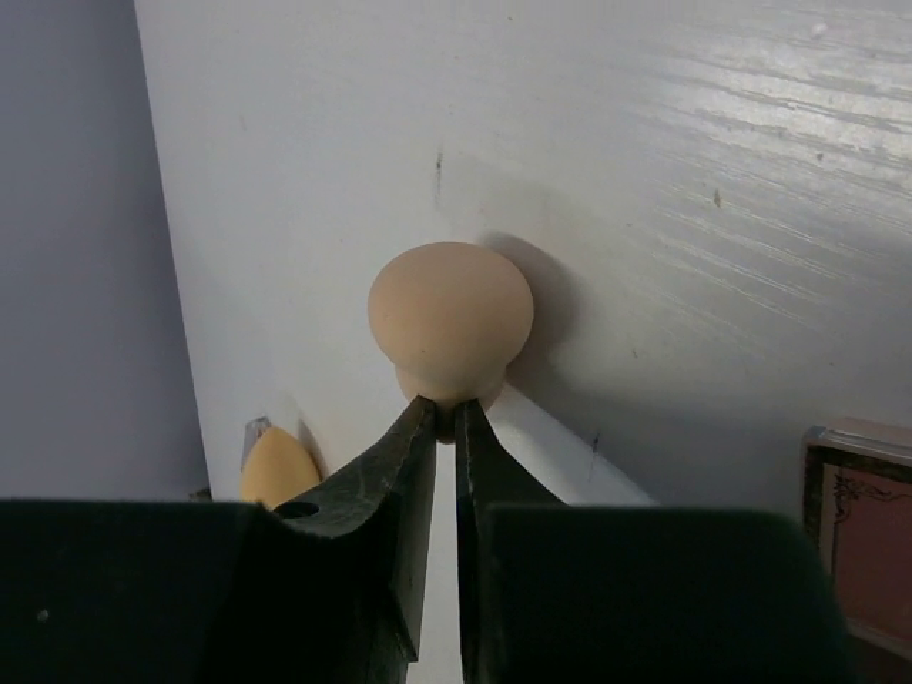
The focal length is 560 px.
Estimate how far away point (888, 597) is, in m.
0.089
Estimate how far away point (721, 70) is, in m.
0.093
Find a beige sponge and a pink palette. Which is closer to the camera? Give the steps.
Beige sponge: pixel (452, 335), depth ≈ 11.7 cm
Pink palette: pixel (858, 529), depth ≈ 8.9 cm
Depths: 8.9 < 11.7
Answer: pink palette
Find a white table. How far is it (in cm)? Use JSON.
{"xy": [713, 214], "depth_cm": 10.0}
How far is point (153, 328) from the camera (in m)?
0.483
